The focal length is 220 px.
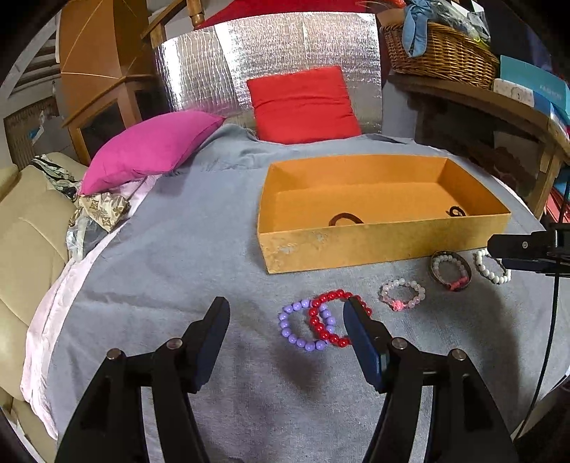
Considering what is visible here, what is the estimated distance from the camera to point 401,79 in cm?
63.5

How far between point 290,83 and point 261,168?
0.52m

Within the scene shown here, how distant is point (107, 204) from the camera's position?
46.4 centimetres

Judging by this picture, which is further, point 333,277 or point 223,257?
point 223,257

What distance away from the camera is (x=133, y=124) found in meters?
0.62

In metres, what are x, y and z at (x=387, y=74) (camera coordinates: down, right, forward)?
(-0.786, 0.477, 0.695)

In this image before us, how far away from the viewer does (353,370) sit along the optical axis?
0.535 feet

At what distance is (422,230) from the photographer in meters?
0.21

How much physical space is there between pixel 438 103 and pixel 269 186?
1.10 meters

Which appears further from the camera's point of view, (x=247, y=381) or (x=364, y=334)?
(x=247, y=381)

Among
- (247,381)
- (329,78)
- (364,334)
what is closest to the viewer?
(364,334)

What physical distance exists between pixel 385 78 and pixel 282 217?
96.7cm

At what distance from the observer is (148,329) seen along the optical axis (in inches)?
8.56

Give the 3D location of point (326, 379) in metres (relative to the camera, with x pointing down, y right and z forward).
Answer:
(0.118, 0.036, 0.162)

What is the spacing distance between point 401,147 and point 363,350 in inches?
25.98

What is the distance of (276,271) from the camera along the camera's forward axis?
0.26 meters

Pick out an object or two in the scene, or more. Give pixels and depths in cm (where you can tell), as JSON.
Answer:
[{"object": "red bead bracelet", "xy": [322, 326]}, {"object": "pale pink bracelet", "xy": [402, 293]}, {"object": "orange box", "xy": [385, 246], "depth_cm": 22.5}, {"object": "white bead bracelet", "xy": [493, 266]}, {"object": "grey cloth", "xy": [177, 249], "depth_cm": 32.6}, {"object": "purple bead bracelet", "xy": [285, 326]}]

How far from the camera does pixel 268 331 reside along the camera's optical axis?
8.13 inches
